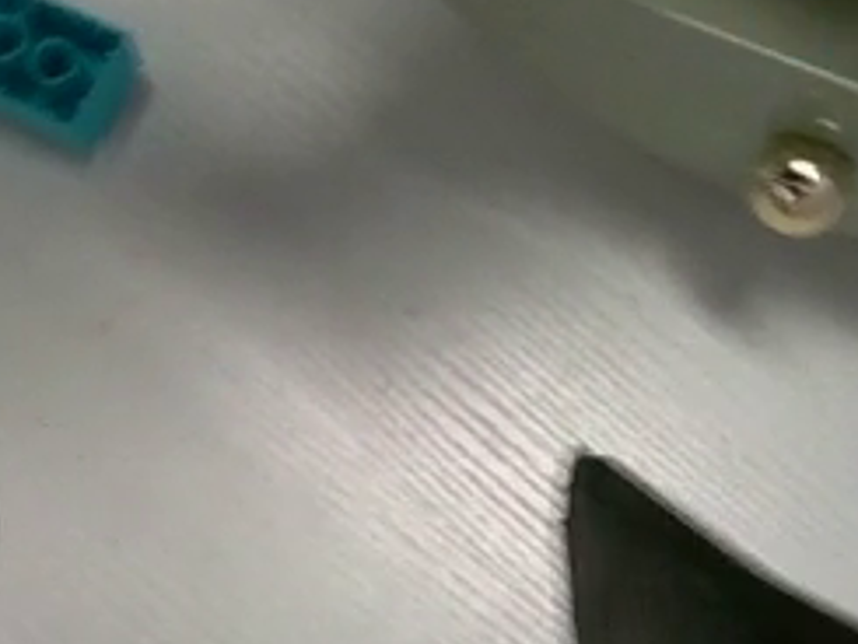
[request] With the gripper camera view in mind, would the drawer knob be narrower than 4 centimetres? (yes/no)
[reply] Yes
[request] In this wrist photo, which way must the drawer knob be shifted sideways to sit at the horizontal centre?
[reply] Left
